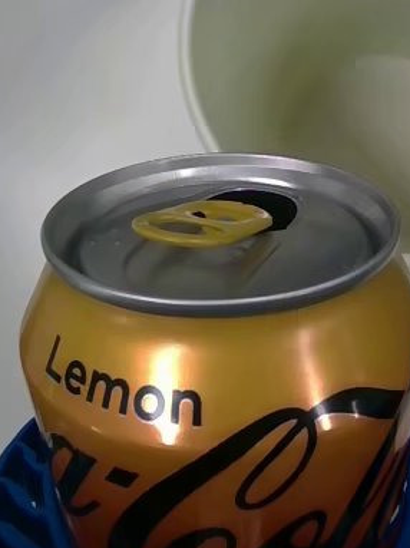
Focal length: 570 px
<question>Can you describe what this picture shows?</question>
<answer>A close-up of an opened gold Coca-Cola can with a yellow pull tab, with something blue at the lower edges and a large pale, rounded object behind it.</answer>
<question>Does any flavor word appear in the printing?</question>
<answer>Yes, "Lemon"</answer>
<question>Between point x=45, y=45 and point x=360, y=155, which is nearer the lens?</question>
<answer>Point x=360, y=155.</answer>
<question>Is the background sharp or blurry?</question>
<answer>Blurry</answer>
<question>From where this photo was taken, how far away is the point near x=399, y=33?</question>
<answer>15.0 inches.</answer>
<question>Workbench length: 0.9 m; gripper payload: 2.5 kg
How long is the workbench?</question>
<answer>0.9 m</answer>
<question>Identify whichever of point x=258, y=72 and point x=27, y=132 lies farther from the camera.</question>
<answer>Point x=27, y=132.</answer>
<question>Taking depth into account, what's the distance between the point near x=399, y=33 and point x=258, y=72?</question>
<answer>4.6 inches.</answer>
